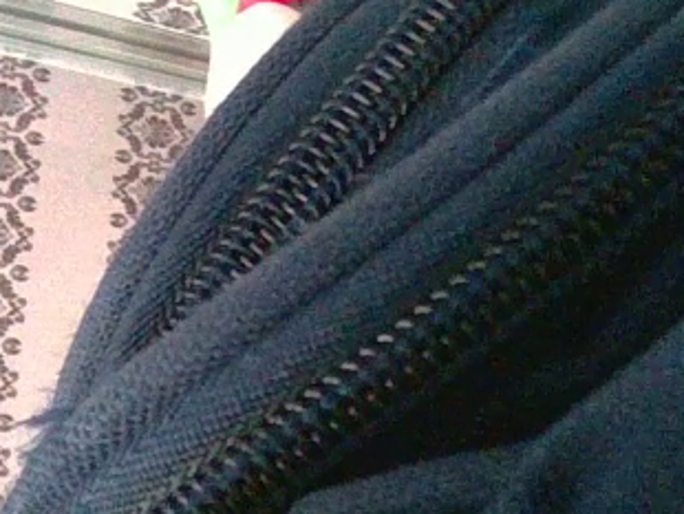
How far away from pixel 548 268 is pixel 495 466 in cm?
1.6

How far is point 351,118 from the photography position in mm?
87

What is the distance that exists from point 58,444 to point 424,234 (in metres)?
0.040

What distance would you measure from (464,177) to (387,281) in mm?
11

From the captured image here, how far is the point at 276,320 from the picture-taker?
7.5 cm

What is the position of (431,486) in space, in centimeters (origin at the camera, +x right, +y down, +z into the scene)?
(0.7, 1.8, 6.7)

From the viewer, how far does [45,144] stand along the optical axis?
70.8 centimetres

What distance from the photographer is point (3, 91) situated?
2.307 ft

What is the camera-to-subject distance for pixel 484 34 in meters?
0.088

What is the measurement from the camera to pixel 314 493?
2.80 inches

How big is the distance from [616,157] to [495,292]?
0.014 meters

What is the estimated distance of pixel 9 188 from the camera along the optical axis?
680 millimetres

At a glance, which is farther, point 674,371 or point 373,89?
point 373,89

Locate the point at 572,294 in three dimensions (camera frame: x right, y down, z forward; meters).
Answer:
(0.018, 0.003, 0.072)

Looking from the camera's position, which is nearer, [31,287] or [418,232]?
[418,232]

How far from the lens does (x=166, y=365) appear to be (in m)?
0.077

